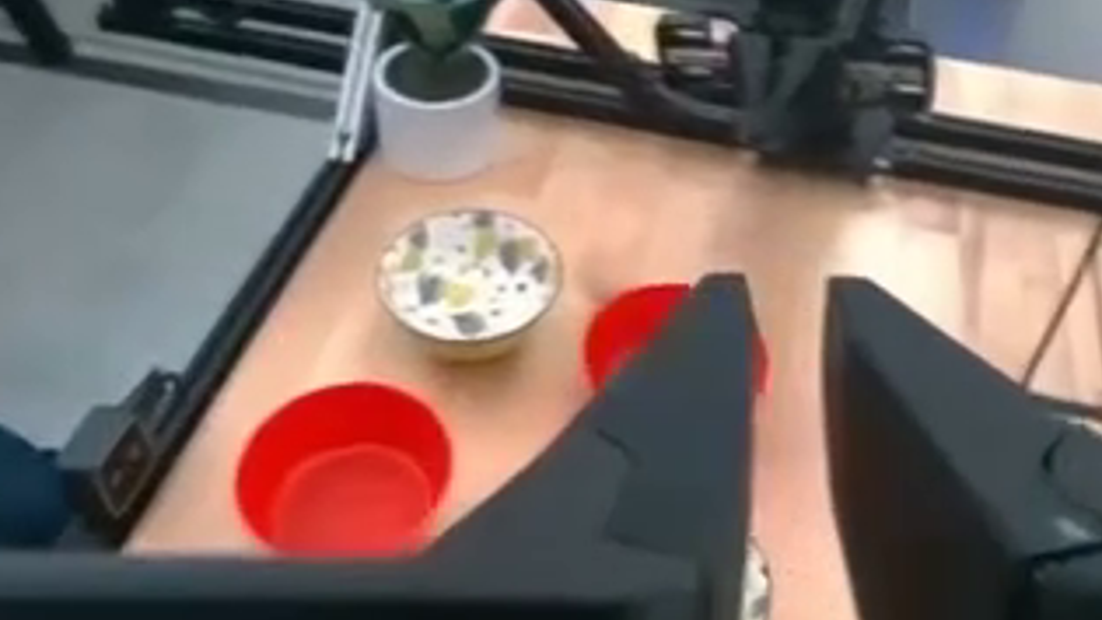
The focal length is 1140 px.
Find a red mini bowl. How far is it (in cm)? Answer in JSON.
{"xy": [344, 467], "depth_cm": 66.0}
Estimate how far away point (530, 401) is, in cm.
70.6
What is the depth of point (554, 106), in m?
0.969
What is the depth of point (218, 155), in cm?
204.5
